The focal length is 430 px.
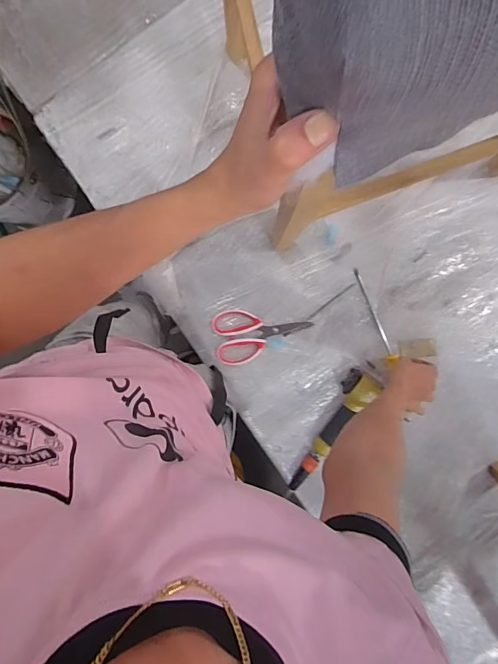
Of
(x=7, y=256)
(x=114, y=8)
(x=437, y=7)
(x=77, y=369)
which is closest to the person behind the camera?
(x=437, y=7)

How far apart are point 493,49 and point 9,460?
0.27 meters

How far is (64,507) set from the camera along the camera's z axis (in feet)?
0.67

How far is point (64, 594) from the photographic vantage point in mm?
175

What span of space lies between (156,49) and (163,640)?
910 mm

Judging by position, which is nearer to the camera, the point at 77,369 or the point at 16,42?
the point at 77,369

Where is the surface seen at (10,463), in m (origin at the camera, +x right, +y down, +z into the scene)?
(-0.112, 0.062, 0.204)

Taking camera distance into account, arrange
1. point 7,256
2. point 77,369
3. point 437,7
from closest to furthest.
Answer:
point 437,7 < point 7,256 < point 77,369

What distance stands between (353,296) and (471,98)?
629 mm

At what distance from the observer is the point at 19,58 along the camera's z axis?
0.81 metres

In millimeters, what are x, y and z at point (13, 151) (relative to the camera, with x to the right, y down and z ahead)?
(-652, -499, 1202)

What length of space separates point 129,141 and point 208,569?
0.79m

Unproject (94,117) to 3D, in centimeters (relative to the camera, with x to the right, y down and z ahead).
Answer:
(-28.9, -40.3, 81.6)

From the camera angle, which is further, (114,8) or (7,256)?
(114,8)

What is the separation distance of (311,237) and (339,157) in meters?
0.58

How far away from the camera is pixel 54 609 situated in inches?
6.62

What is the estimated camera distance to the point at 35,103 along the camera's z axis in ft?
2.68

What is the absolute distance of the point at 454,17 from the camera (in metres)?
0.16

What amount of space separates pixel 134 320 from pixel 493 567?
2.858ft

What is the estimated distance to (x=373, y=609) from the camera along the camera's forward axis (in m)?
0.27

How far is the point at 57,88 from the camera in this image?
0.81 metres

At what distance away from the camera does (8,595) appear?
0.16 metres
